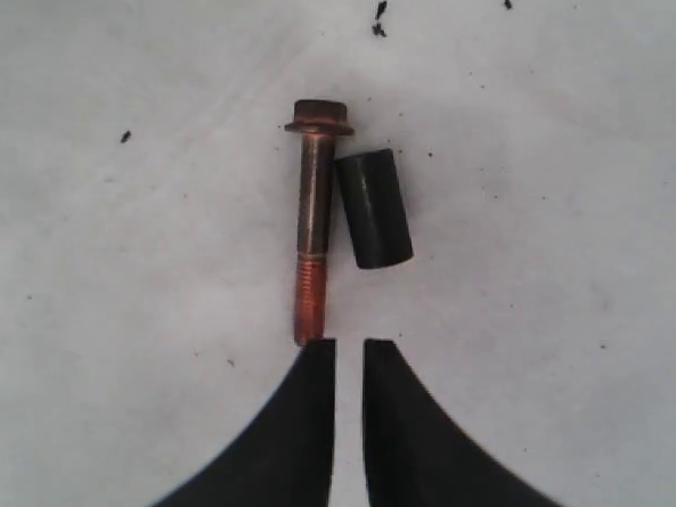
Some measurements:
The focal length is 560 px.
### Need depth of the coppery bolt at column 312, row 239 from the camera. Answer in cm. Number only.
16.5

### What depth does the camera see the black cylindrical sleeve at column 375, row 209 at? Answer in cm. Number only.
15.9

### What's the distance from my viewpoint to the white cloth at column 572, row 326? Answer in cm. Number only.
18.7

### So is point column 160, row 297 further from the camera than 12 cm, would you say? (yes/no)
yes

